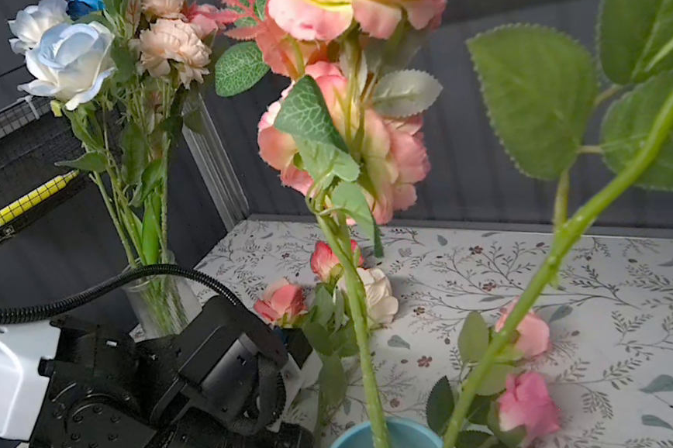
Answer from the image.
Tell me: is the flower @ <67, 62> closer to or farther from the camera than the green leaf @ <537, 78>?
farther
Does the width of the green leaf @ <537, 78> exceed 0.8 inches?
yes
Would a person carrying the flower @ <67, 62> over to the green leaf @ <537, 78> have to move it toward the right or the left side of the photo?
right
